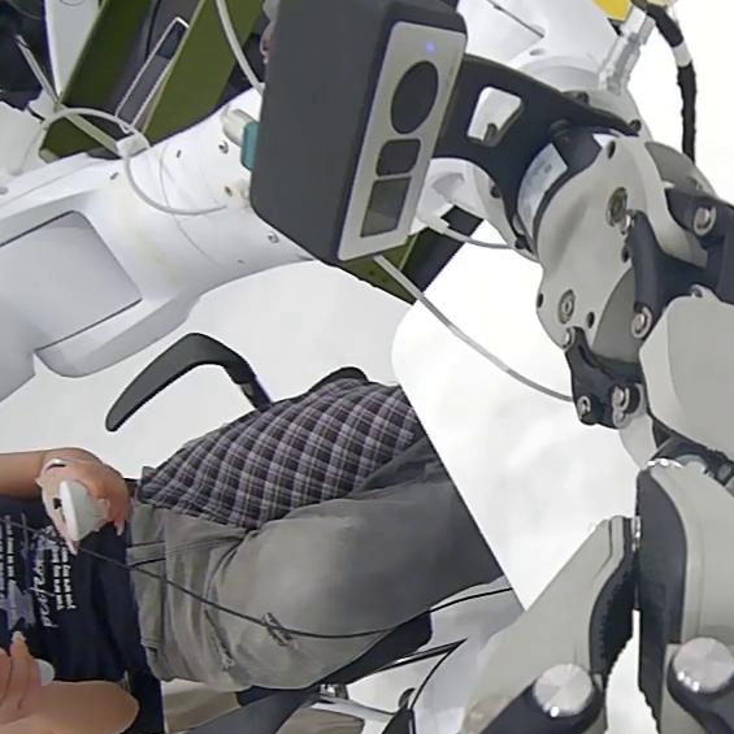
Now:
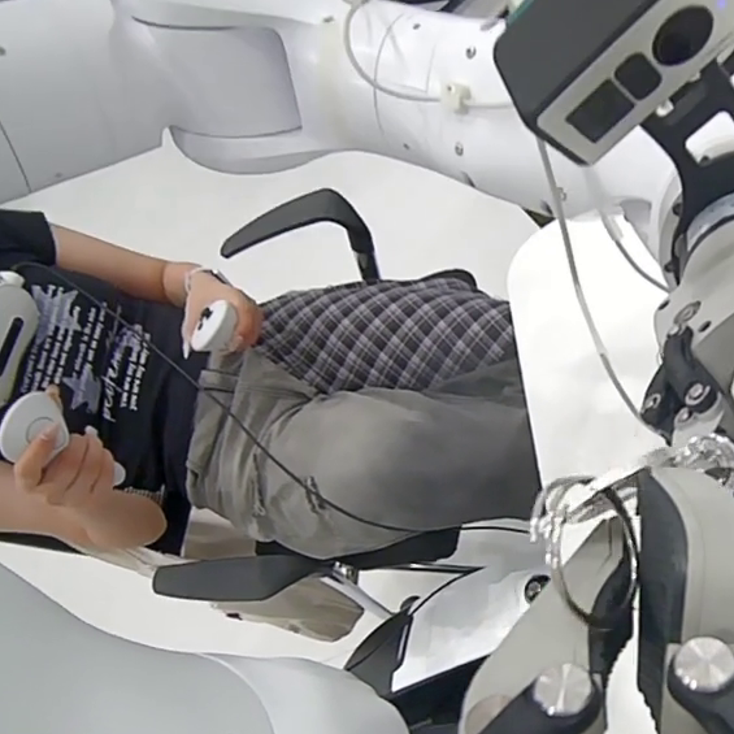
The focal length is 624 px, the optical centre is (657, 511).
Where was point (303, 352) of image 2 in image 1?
[220, 497]
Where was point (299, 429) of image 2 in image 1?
[240, 571]
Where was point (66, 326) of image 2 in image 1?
out of view
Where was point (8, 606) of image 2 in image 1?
out of view
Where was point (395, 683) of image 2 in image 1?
out of view
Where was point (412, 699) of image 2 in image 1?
out of view
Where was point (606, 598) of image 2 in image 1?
on the gripper
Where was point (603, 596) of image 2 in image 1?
on the gripper
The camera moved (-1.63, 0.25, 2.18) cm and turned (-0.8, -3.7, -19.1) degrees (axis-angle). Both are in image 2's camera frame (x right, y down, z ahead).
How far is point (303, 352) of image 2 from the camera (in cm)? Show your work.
Match in image 1: (220, 497)
Lens distortion: too large to triangulate
Depth by eye ≈ 82.8 cm
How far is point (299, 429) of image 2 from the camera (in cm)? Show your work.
Match in image 1: (240, 571)
Lens distortion: small
With the camera's turn undone = (240, 571) rotated by (0.8, 3.7, 19.1) degrees = (300, 432)
Shift in y = 432 − 429 = 3 px, too small to triangulate
Depth by eye ≈ 79.0 cm
